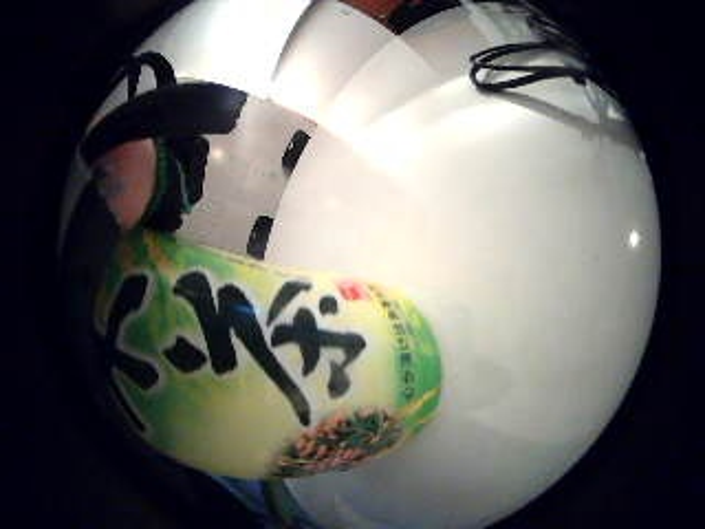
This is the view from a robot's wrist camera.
distance camera to pixel <395, 250> = 0.073 meters
true distance pixel <413, 175> to pixel <446, 234> = 0.037 meters
which farther pixel <223, 153> or pixel <446, 234> = Pixel <223, 153>
pixel <252, 188> z distance from camera = 0.381 meters
pixel <223, 153> ↔ pixel <395, 250> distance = 0.549 meters
pixel <406, 175> distance from viewpoint = 0.077 meters
distance between pixel <252, 188> and pixel <406, 175> = 0.454 meters
